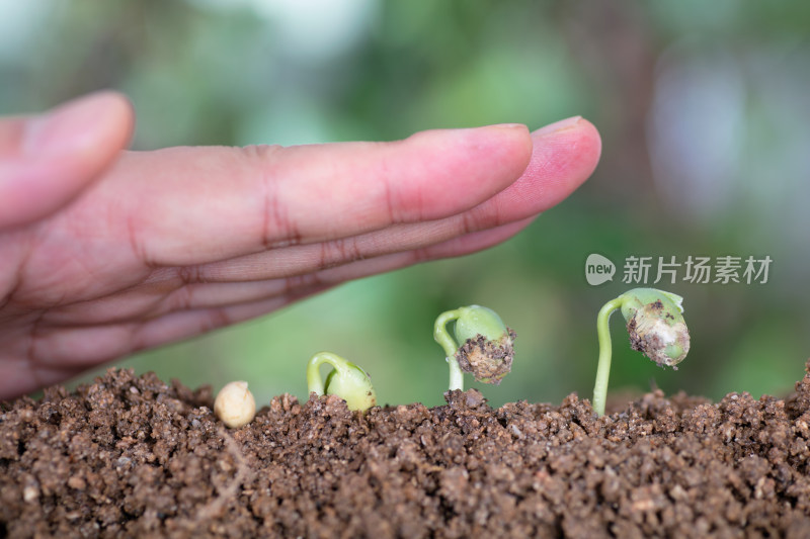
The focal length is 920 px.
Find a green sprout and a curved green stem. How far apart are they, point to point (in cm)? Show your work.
Green sprout: pixel (643, 332), depth: about 15.6 cm
Curved green stem: pixel (603, 353), depth: about 16.4 cm
Gap across the image: about 0.7 cm
Depth gap = 16.4 - 15.6 = 0.8 cm
Straight-line distance = sqrt(gap across the image^2 + depth gap^2) = sqrt(0.7^2 + 0.8^2) = 1.1 cm
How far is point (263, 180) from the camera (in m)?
0.15
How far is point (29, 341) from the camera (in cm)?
19.1
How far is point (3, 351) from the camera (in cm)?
19.1
